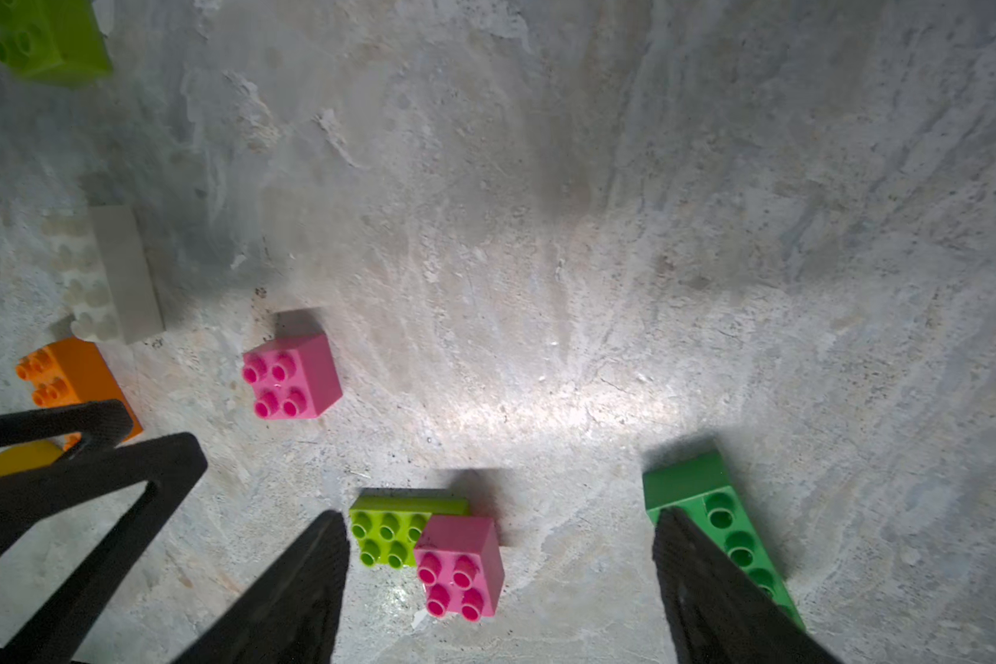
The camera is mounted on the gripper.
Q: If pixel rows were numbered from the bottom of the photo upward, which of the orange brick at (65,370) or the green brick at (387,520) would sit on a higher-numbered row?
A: The orange brick.
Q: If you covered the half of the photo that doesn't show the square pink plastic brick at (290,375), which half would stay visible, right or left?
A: Left.
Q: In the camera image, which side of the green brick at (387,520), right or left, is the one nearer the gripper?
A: Right.
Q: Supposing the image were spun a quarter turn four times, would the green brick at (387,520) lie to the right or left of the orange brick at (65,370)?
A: Right.
